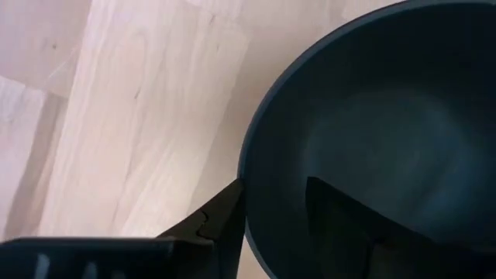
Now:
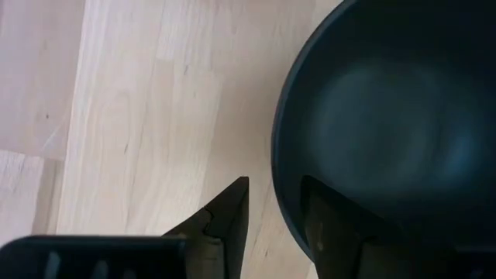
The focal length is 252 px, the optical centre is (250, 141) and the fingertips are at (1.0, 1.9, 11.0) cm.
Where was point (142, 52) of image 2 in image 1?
out of view
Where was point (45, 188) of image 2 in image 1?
[44, 125]
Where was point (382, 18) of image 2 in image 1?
out of view
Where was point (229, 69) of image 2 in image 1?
[258, 26]
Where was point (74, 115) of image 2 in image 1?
[85, 48]
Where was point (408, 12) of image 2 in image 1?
out of view
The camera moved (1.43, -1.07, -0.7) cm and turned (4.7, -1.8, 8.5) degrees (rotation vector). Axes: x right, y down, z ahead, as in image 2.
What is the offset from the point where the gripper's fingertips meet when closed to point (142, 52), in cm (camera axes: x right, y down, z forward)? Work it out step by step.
In image 1: out of view, so can't triangulate
Depth ≈ 16.1 cm
Right of the camera ≈ -7.0 cm
Down from the camera ≈ -5.8 cm
Offset = (right, down, depth) − fingertips = (-7.0, -5.8, 16.1) − (1.0, 1.9, 11.0) = (-8.0, -7.7, 5.1) cm
If I closed now, would that point be between the fingertips? no
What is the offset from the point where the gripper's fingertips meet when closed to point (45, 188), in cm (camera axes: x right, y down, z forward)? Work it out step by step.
In image 1: (44, 125)
Lens distortion: small
Without the rotation = (44, 125) rotated by (-4.7, 1.8, -8.5) degrees = (58, 175)
Parallax in x = 58 − 45 = 13 px
Pixels from centre = 58 − 250 = -192 px
Depth = (focal length × move right − pixels from centre × move ahead) ÷ parallax = (252 × 1.43 − (-192) × (-0.7)) ÷ 13 = (360.36 − 134.4) ÷ 13 = 225.96 ÷ 13 = 17.4 cm
Right of the camera ≈ -14.4 cm
Down from the camera ≈ 3.3 cm
Offset = (right, down, depth) − fingertips = (-14.4, 3.3, 17.4) − (1.0, 1.9, 11.0) = (-15.4, 1.4, 6.4) cm
If I closed now, would that point be between the fingertips? no
